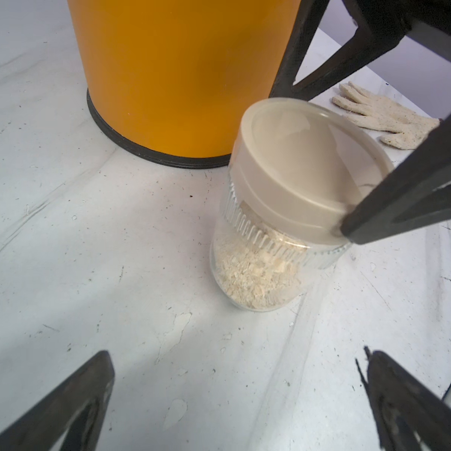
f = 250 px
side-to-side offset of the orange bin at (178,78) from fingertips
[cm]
6 left

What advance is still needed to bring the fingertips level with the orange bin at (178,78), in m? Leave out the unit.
0.18

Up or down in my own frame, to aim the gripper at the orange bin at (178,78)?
up

